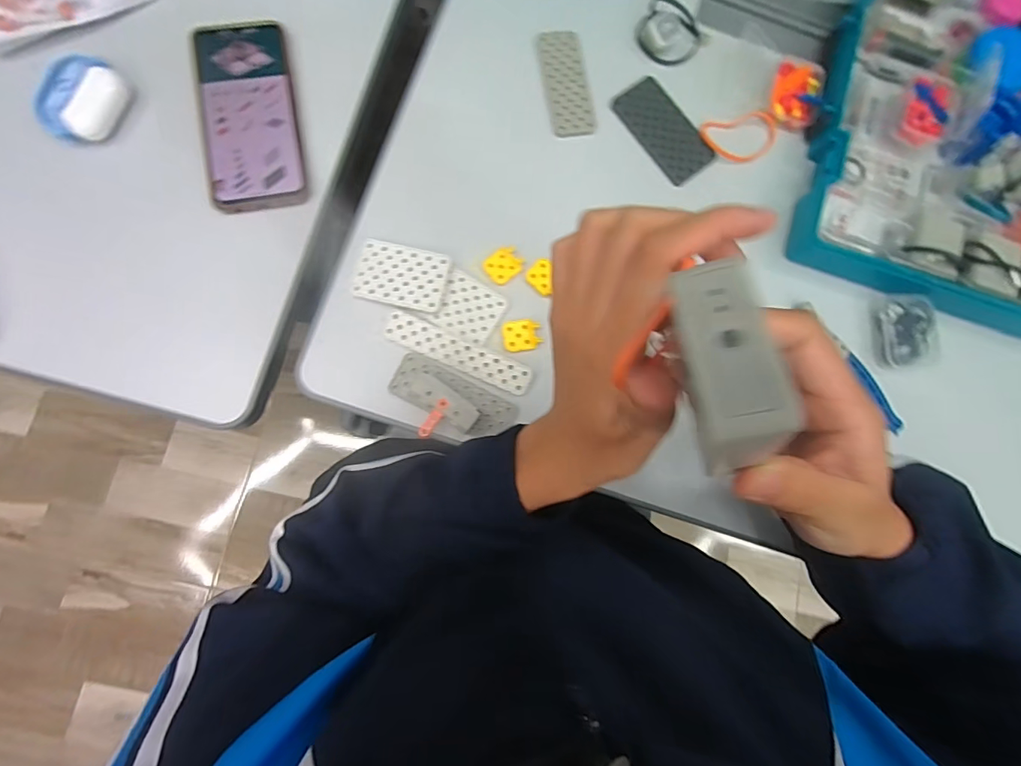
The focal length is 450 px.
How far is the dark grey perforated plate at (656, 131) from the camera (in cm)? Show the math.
Edges: (627, 87), (698, 173)
True span: about 10.0 cm
Apparent span = sqrt((698 - 627)^2 + (173 - 87)^2) = 112 px
Distance from the camera = focal length * true span / apparent span = 450 * 10.0 / 112 = 40.2 cm
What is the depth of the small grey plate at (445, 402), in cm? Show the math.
Edges: (409, 378), (477, 419)
True span: about 6.0 cm
Apparent span = sqrt((477 - 409)^2 + (419 - 378)^2) = 79 px
Distance from the camera = focal length * true span / apparent span = 450 * 6.0 / 79 = 34.2 cm
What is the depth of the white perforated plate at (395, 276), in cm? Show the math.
Edges: (355, 266), (446, 286)
True span: about 7.6 cm
Apparent span = sqrt((446 - 355)^2 + (286 - 266)^2) = 93 px
Distance from the camera = focal length * true span / apparent span = 450 * 7.6 / 93 = 36.8 cm
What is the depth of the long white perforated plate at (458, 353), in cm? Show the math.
Edges: (387, 322), (529, 383)
True span: about 12.6 cm
Apparent span = sqrt((529 - 387)^2 + (383 - 322)^2) = 155 px
Distance from the camera = focal length * true span / apparent span = 450 * 12.6 / 155 = 36.6 cm
